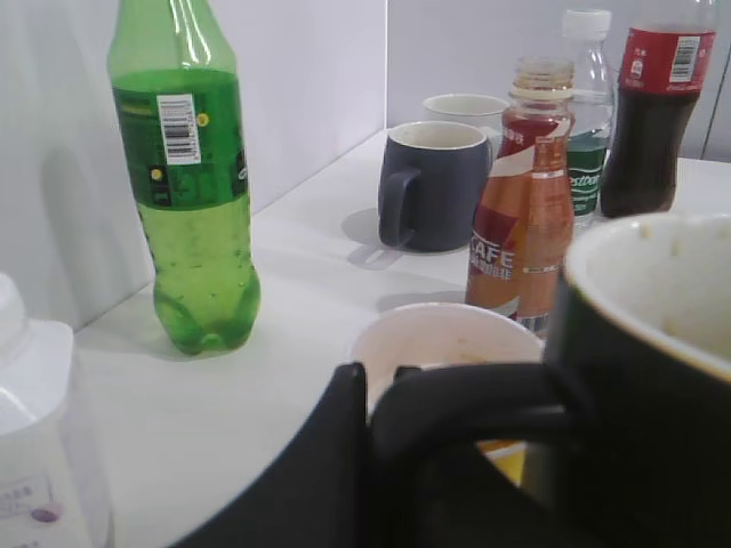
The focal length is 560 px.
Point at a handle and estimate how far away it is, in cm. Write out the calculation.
Location: (394, 233)
Edges: (394, 247), (402, 172)
Span in the image = sqrt((402 - 394)**2 + (247 - 172)**2) = 75 px
Actual span ~ 5.5 cm
Distance from the camera = focal length * actual span / span in the image = 560 * 5.5 / 75 = 41.1 cm
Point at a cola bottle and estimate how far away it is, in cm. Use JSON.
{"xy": [668, 48], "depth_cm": 42.9}
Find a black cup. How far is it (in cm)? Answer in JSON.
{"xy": [435, 160], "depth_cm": 40.9}
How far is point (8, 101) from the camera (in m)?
0.290
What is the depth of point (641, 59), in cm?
44.3
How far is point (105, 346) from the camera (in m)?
0.327
